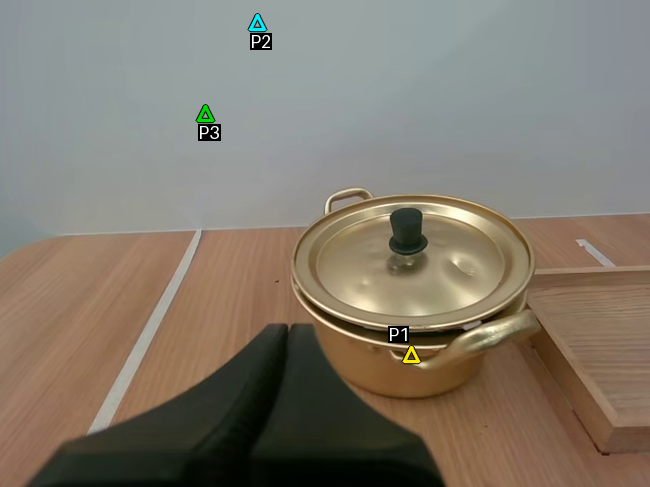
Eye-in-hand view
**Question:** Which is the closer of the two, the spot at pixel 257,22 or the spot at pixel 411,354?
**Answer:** The spot at pixel 411,354

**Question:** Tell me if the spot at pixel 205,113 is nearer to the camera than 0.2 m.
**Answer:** No

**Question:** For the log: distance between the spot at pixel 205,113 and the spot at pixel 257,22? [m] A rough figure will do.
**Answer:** Approx. 0.11 m

